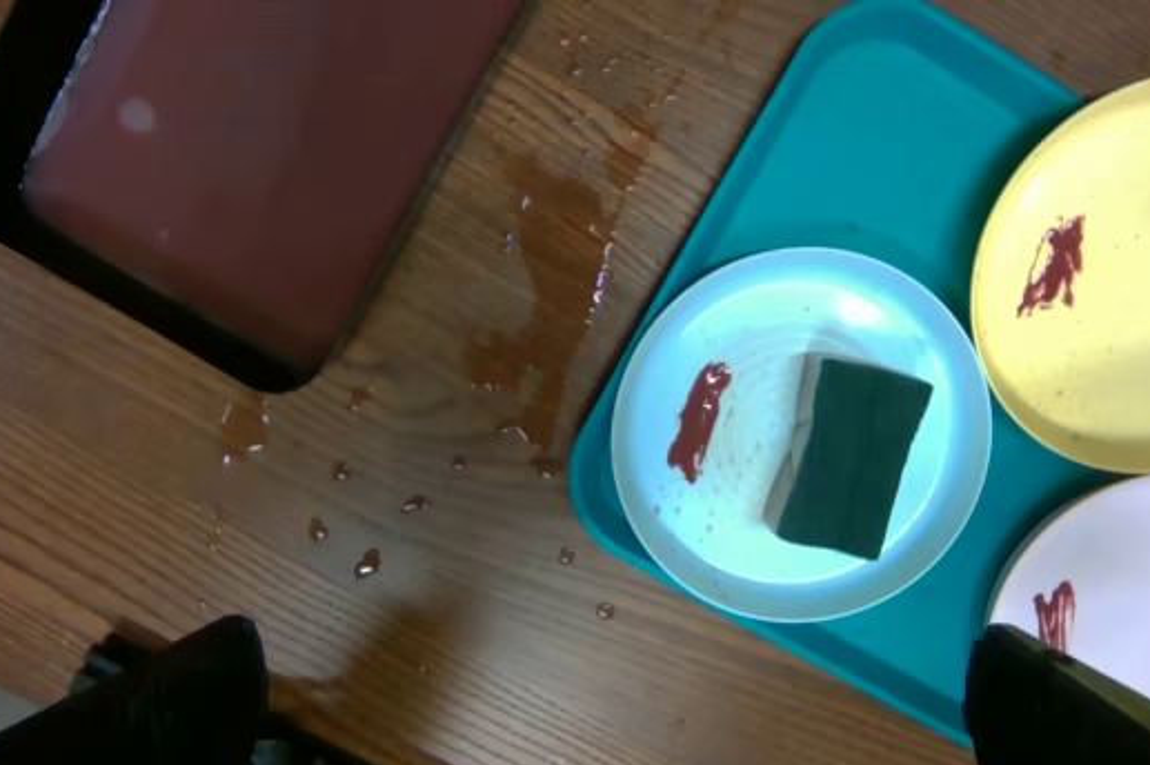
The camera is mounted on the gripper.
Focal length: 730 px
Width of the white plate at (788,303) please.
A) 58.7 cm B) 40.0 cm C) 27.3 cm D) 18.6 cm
D
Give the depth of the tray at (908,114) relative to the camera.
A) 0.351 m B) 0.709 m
A
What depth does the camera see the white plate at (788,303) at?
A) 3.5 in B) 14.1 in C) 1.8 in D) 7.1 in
B
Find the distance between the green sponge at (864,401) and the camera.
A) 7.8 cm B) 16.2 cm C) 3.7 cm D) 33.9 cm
D
